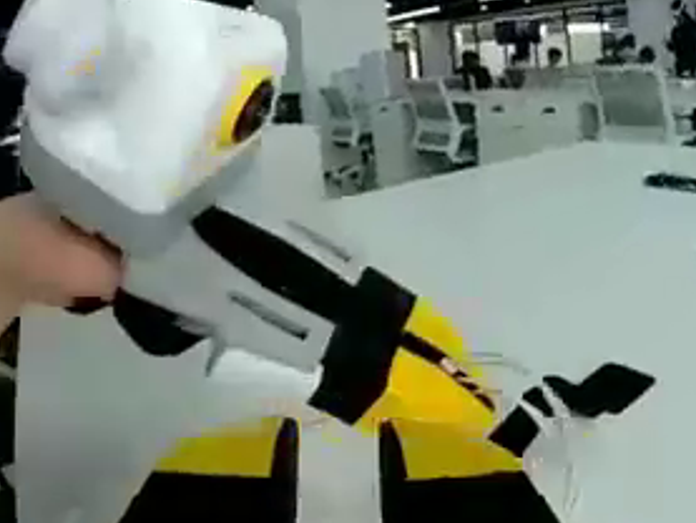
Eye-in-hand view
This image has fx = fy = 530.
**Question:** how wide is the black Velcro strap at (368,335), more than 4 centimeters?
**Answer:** no

